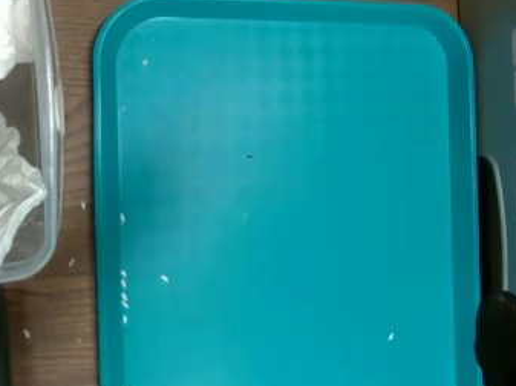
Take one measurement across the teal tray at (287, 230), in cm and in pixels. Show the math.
Real size ≈ 30.3 cm
Opposite edges: (96, 204), (475, 200)
Apparent size = √((475 − 96)² + (204 − 200)²) = 379 px
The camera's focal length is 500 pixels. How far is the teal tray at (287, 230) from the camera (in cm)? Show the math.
Distance from the camera = focal length × real size ÷ apparent size = 500 × 30.3 ÷ 379 = 40.0 cm
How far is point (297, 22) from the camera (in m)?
0.391
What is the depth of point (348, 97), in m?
0.400
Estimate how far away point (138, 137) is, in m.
0.358
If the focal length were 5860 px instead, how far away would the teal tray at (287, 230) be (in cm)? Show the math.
Distance from the camera = focal length × real size ÷ apparent size = 5860 × 30.3 ÷ 379 = 468.5 cm
